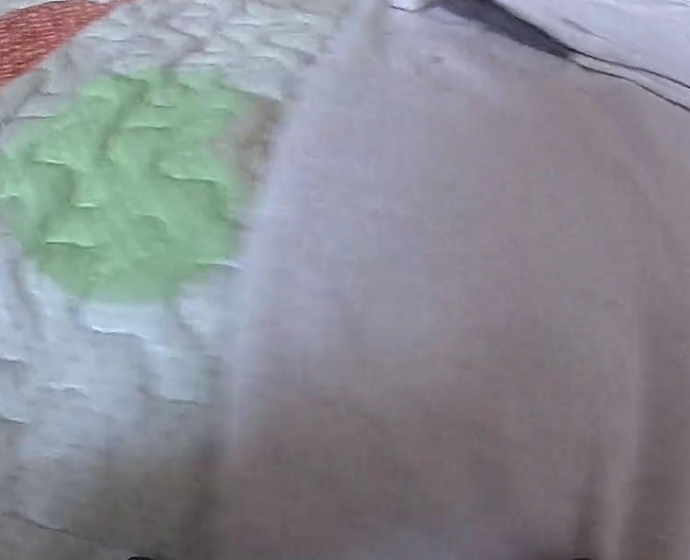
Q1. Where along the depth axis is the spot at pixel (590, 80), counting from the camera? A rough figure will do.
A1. The spot at pixel (590, 80) sits about 22 cm away.

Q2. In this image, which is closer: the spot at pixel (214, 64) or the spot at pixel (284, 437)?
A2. The spot at pixel (284, 437) is closer to the camera.

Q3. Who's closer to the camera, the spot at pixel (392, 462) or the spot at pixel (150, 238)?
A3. The spot at pixel (392, 462), I think.

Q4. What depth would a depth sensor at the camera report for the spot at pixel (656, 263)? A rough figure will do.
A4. Roughly 15 cm.

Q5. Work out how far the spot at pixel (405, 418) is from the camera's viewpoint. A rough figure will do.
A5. Roughly 11 cm.

